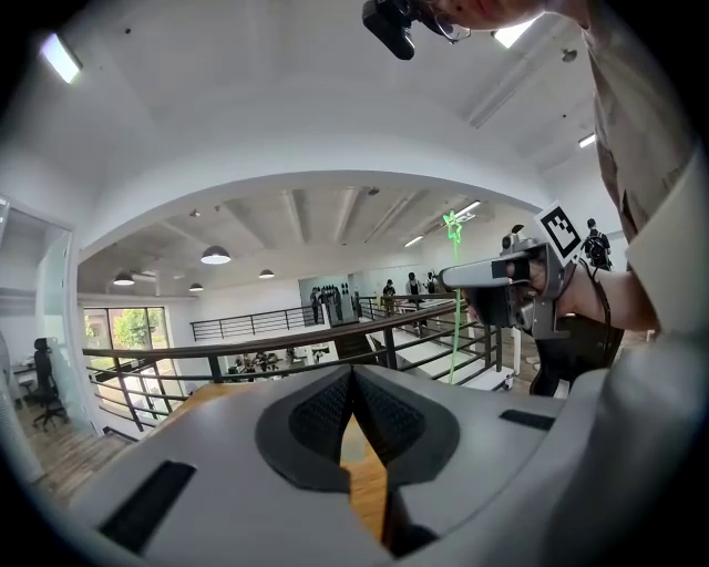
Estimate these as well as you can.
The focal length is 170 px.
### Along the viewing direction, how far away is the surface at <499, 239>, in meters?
3.866 m

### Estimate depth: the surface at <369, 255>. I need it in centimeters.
697.4 cm

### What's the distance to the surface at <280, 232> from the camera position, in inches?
199.7 in

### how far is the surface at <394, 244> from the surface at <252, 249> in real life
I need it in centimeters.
580.2 cm

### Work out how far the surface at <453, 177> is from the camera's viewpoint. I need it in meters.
1.328 m

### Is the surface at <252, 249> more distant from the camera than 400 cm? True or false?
true

